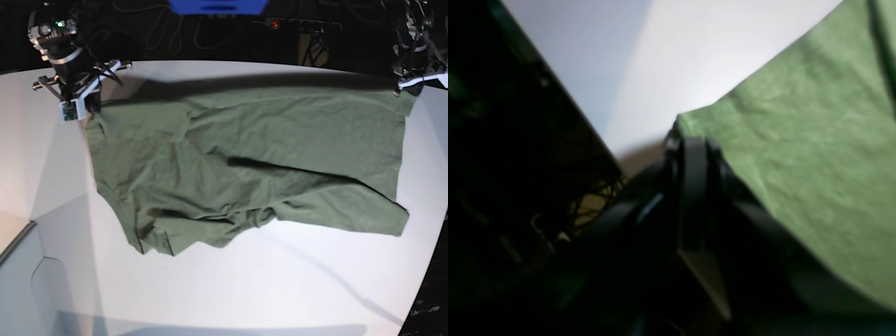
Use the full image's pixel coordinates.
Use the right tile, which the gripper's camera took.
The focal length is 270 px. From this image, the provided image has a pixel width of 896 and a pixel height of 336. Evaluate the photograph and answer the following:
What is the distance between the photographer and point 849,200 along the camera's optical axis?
204mm

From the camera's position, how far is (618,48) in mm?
184

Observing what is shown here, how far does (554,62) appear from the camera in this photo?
0.170 m

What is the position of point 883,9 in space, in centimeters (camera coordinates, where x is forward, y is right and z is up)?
(25.7, 21.3, 16.0)

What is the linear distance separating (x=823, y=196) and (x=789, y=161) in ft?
0.130

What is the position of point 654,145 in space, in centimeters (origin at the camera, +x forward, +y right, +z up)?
(17.4, -1.1, 1.5)

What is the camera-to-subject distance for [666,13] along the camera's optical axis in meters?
0.200

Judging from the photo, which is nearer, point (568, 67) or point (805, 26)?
point (568, 67)

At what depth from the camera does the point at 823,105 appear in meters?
0.214

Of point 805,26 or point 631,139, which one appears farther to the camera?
point 805,26

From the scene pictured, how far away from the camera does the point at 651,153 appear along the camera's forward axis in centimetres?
17.3

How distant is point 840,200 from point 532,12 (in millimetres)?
254

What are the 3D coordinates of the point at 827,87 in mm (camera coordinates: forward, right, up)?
(220, 132, 68)

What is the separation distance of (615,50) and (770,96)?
0.120 metres

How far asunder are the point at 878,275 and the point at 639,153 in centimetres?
20.6

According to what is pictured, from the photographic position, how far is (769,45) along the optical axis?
22.0 cm

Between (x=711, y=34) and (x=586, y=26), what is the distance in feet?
0.299

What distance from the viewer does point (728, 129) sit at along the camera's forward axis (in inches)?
7.41

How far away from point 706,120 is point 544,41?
114 mm

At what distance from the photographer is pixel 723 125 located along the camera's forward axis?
0.618 feet
